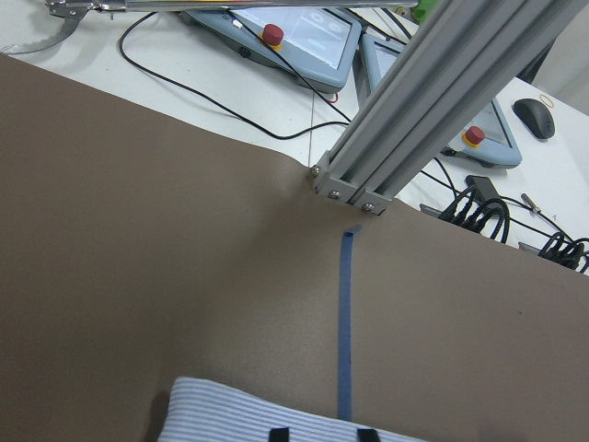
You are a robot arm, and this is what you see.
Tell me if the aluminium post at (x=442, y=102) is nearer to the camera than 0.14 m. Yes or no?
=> No.
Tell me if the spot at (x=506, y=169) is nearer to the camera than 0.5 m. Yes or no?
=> No.
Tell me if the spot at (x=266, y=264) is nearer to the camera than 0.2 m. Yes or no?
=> No.
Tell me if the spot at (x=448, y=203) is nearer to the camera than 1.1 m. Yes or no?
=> Yes.
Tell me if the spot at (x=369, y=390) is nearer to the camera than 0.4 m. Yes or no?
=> Yes.
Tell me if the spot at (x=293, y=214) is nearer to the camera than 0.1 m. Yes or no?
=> No.
